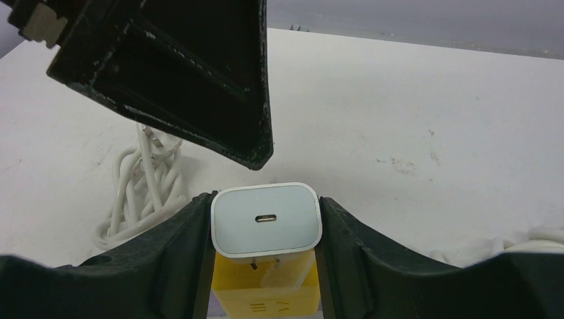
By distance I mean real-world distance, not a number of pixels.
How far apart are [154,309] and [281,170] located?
0.242 m

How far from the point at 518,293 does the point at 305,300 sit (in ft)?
0.563

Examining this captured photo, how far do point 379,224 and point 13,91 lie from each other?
496 mm

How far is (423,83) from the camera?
0.376 metres

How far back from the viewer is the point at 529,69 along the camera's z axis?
380 millimetres

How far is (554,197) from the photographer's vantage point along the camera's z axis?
27.6 centimetres

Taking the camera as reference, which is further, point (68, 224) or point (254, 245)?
point (68, 224)

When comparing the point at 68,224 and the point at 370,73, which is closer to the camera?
the point at 68,224

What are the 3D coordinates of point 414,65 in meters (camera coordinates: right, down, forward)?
(0.164, -0.116, 0.397)

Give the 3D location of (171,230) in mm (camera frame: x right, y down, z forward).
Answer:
(-34, 22, 96)

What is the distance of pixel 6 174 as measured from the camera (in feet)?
1.088

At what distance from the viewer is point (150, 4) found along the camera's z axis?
9.0 centimetres

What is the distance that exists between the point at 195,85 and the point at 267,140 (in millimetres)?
40

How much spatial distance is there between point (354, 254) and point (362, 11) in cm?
44.5

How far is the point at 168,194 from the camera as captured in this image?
0.276m

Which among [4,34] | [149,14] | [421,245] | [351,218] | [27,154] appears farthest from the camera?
[4,34]

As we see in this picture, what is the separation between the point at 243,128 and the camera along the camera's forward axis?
5.03 inches

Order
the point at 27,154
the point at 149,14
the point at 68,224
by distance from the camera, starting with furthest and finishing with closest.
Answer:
the point at 27,154, the point at 68,224, the point at 149,14

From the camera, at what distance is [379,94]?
0.369 meters

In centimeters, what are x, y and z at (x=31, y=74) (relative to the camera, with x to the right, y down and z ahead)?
(-35.9, -12.3, 44.2)

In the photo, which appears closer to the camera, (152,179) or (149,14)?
(149,14)

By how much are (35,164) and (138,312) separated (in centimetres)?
36.6

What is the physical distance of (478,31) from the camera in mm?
428
